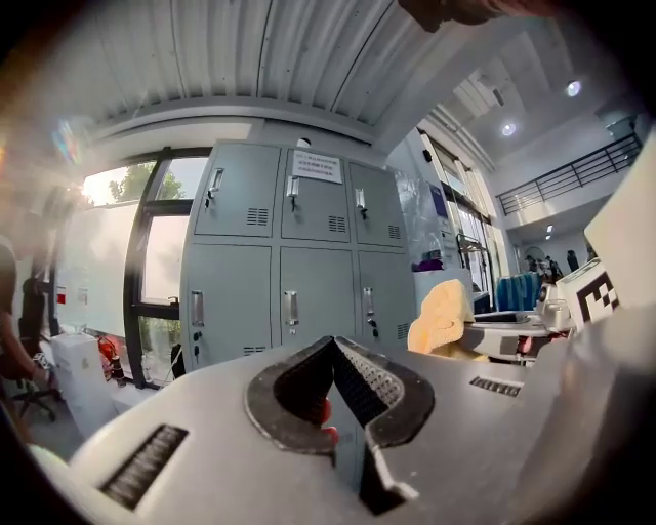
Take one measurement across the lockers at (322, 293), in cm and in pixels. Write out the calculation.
Physical size ≈ 24.6 cm
Opposite edges: (282, 295), (353, 293)
Size in the image = √((353 − 282)² + (295 − 293)²) = 71 px
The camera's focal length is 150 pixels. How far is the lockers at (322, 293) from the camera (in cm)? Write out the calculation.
Distance = focal length × physical size / size in the image = 150 × 24.6 / 71 = 52.0 cm
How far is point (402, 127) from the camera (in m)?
1.17
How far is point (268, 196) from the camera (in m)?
0.51
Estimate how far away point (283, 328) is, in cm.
44.8
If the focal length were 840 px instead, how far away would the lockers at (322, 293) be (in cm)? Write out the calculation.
Distance = focal length × physical size / size in the image = 840 × 24.6 / 71 = 291.0 cm
